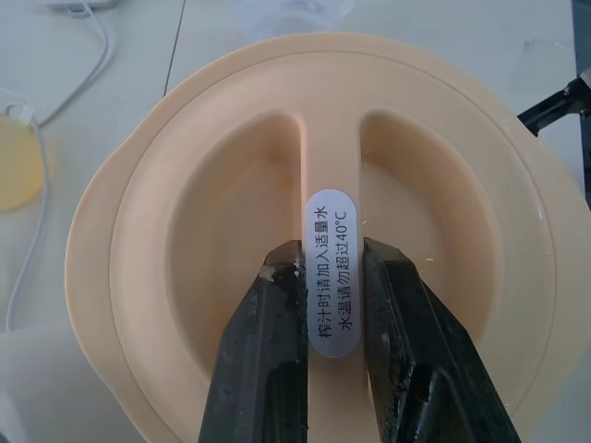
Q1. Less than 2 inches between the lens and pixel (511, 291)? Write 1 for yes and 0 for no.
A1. 0

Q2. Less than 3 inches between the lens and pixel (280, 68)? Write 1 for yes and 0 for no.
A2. 0

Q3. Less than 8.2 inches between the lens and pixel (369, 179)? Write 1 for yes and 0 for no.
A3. 1

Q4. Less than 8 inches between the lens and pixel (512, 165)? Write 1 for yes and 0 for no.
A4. 1

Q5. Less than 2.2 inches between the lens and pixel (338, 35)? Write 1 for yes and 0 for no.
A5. 0

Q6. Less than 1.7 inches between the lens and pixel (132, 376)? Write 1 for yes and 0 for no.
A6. 0

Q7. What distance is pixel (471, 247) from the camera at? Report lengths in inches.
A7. Somewhere near 4.2 inches.

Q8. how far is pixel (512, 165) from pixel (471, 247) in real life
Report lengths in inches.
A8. 1.0 inches or so.

